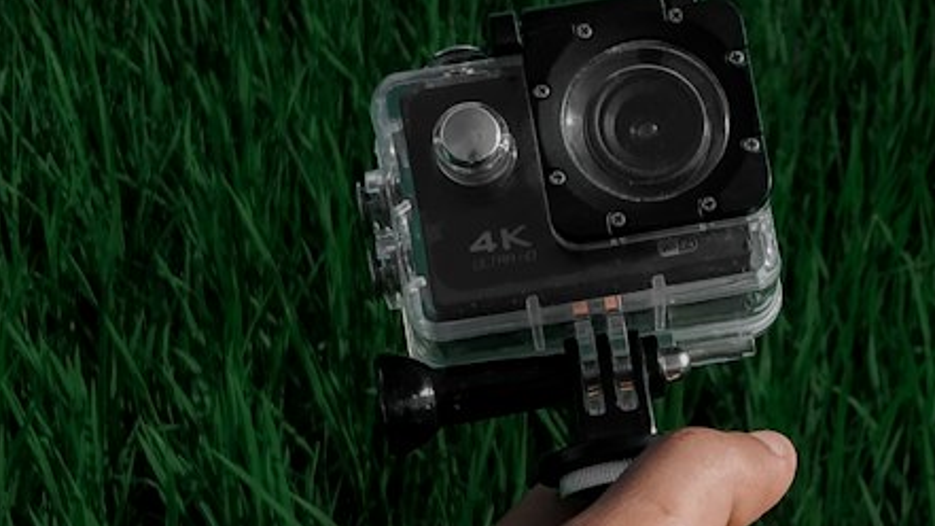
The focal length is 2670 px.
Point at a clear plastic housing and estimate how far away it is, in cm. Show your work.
Position in the image: (641, 272)
Edge pixels: (361, 187), (768, 323)
Size in pixels = √((768 − 361)² + (323 − 187)²) = 429 px
Real size ≈ 7.5 cm
Depth = focal length × real size ÷ size in pixels = 2670 × 7.5 ÷ 429 = 46.7 cm
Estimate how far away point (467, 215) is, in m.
0.46
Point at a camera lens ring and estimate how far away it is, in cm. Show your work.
Position in the image: (656, 126)
Edge pixels: (562, 113), (730, 130)
Size in pixels = √((730 − 562)² + (130 − 113)²) = 169 px
Real size ≈ 2.9 cm
Depth = focal length × real size ÷ size in pixels = 2670 × 2.9 ÷ 169 = 45.8 cm
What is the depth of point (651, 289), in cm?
46.5
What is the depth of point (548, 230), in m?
0.46
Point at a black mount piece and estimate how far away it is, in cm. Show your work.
Position in the image: (539, 391)
Edge pixels: (378, 401), (656, 393)
Size in pixels = √((656 − 378)² + (401 − 393)²) = 278 px
Real size ≈ 4.9 cm
Depth = focal length × real size ÷ size in pixels = 2670 × 4.9 ÷ 278 = 47.1 cm
